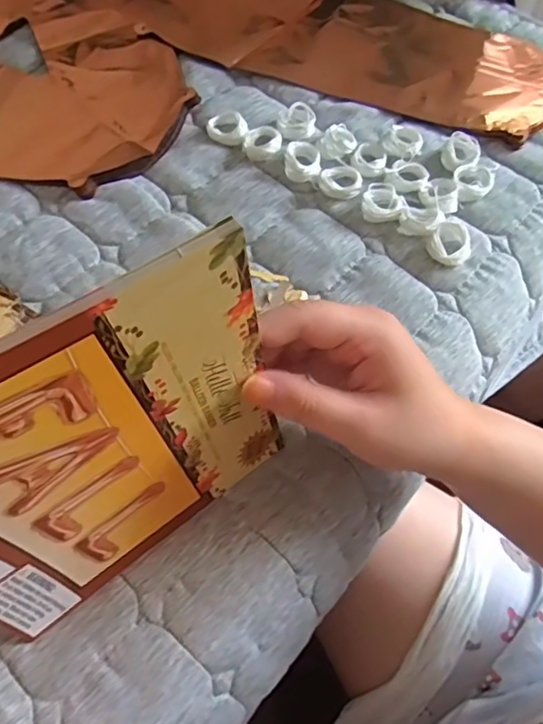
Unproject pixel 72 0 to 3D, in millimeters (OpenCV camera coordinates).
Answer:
(-175, -320, 520)

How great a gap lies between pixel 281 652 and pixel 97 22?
51.0 centimetres

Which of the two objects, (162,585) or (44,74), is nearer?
(162,585)

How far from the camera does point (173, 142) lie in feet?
1.483

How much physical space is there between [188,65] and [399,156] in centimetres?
19.7

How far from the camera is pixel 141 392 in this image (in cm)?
23.1

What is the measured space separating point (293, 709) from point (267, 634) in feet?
2.694

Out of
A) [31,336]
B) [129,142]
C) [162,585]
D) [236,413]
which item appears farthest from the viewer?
[129,142]

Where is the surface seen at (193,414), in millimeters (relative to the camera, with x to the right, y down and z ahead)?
(-35, 23, 271)

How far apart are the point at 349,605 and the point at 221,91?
45.1 centimetres

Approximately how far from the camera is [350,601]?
0.526m

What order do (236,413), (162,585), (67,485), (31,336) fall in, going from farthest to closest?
(162,585), (236,413), (67,485), (31,336)

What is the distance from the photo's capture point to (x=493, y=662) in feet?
1.558

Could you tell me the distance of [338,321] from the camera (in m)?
0.267

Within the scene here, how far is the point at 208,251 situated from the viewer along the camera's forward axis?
0.621 ft

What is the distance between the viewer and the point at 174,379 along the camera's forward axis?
9.39 inches

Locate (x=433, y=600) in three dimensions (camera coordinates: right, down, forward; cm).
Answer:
(13.6, 19.8, 49.7)

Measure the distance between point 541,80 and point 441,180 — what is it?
145 millimetres

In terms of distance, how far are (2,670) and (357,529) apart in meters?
0.200

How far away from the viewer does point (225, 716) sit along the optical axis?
336 mm

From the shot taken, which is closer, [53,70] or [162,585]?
[162,585]

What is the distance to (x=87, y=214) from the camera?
43.1cm

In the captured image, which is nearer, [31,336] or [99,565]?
[31,336]
